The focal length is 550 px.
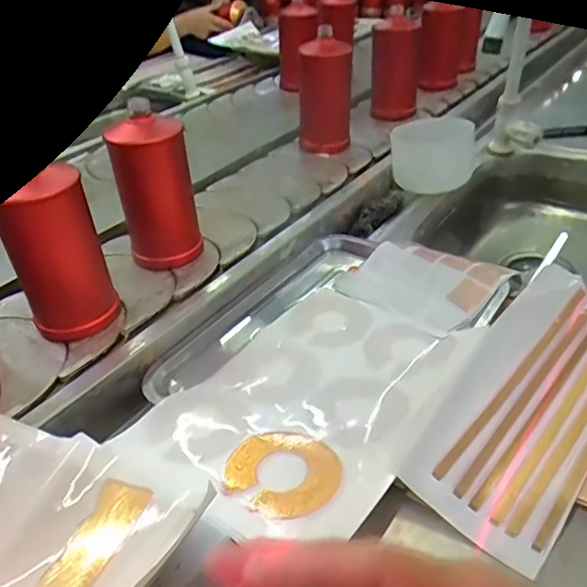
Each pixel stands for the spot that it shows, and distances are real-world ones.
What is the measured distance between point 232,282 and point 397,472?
0.306 metres

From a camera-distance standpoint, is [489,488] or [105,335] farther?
[105,335]

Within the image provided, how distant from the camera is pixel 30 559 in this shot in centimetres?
35.2

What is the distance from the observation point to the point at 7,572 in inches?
13.71

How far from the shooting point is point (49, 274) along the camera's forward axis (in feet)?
1.772

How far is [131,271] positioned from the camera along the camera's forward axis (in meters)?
0.681

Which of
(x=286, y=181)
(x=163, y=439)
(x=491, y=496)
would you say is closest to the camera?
(x=491, y=496)

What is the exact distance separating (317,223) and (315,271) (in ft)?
0.251

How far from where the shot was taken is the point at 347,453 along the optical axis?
1.437 feet

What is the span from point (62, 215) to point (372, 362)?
12.84 inches

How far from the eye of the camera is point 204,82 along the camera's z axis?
4.541 ft

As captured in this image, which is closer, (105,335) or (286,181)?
(105,335)

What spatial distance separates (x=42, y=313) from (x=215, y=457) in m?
0.257

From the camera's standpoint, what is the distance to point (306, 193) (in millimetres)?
794

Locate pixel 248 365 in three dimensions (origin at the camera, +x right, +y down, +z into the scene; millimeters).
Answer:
(-45, 71, 541)

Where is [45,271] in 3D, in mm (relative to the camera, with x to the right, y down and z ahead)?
(-243, -22, 538)

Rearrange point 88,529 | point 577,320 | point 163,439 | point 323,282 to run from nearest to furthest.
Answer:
1. point 88,529
2. point 163,439
3. point 577,320
4. point 323,282

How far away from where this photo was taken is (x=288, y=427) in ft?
1.531

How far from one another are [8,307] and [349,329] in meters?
0.384

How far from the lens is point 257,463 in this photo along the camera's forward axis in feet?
1.422

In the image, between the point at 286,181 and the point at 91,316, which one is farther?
the point at 286,181

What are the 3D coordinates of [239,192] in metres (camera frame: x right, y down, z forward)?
(-0.081, -0.153, 0.830)

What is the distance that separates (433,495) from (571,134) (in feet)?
2.870
